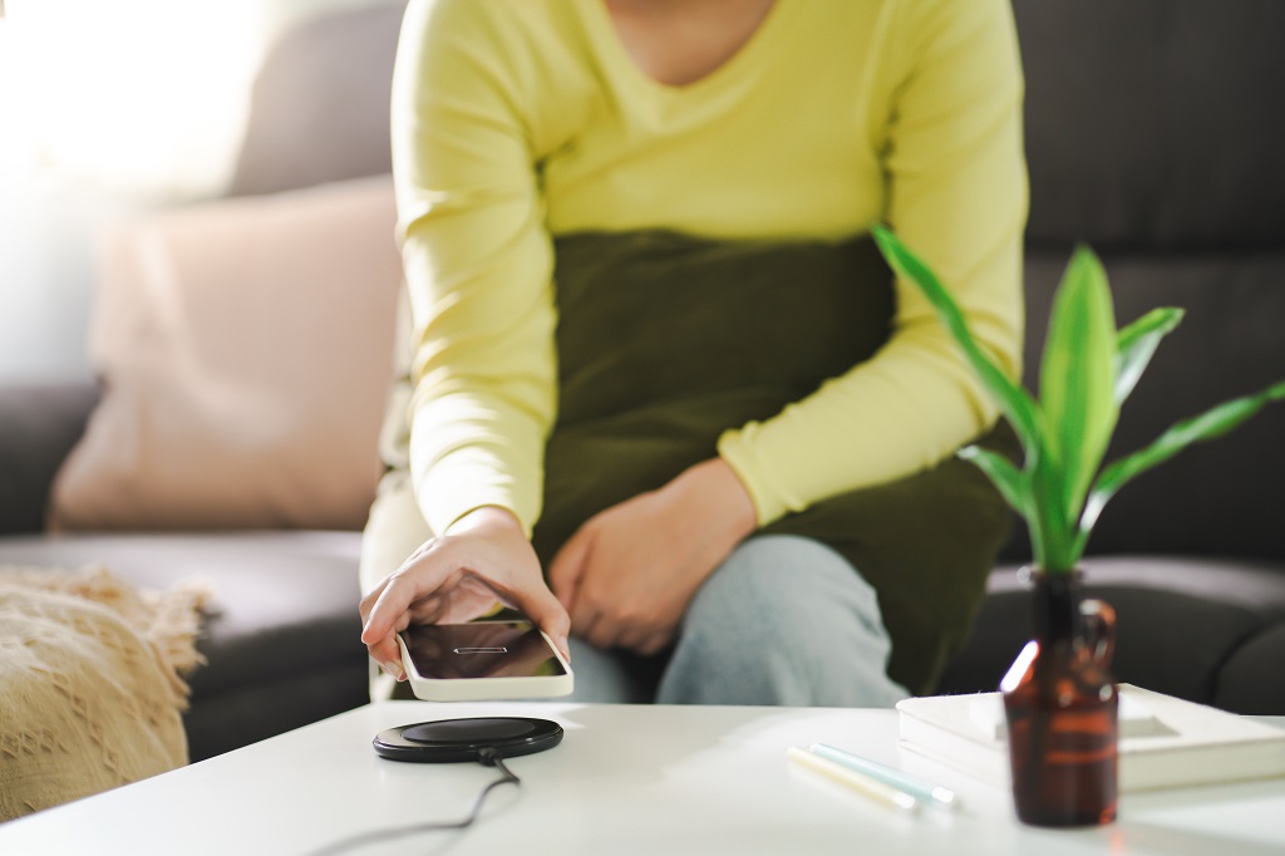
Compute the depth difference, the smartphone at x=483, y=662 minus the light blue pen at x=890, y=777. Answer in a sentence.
The difference in camera distance, the smartphone at x=483, y=662 minus the light blue pen at x=890, y=777, is 0.16 m.

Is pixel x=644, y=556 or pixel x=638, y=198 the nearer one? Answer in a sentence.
In this photo, of pixel x=644, y=556 and pixel x=638, y=198, the one closer to the camera is pixel x=644, y=556.

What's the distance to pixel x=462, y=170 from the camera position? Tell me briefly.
The camera is separated from pixel x=462, y=170 by 1.52 m.

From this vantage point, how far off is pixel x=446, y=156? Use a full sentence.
The distance from the camera to pixel x=446, y=156 comes out to 1.52 m.

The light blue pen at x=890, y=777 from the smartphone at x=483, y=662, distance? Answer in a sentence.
distance from the light blue pen at x=890, y=777 to the smartphone at x=483, y=662 is roughly 0.27 m

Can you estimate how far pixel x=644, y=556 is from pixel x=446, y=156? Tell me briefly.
The distance from pixel x=446, y=156 to pixel x=644, y=556 is 0.37 m.

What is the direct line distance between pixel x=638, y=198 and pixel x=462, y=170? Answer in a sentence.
The segment joining pixel x=638, y=198 and pixel x=462, y=170 has a length of 0.15 m.

